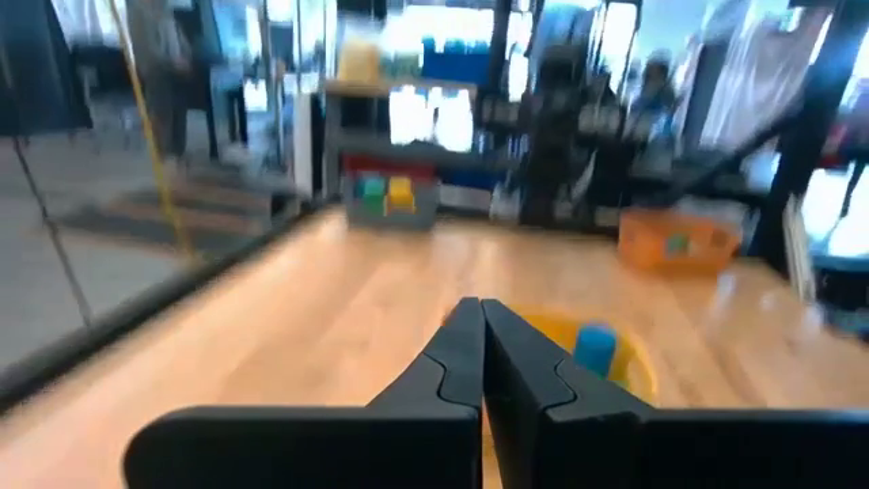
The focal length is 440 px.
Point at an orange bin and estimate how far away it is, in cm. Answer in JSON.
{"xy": [671, 242], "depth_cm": 65.8}
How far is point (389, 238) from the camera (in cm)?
64.4
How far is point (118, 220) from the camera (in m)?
2.786
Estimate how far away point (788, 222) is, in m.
0.649
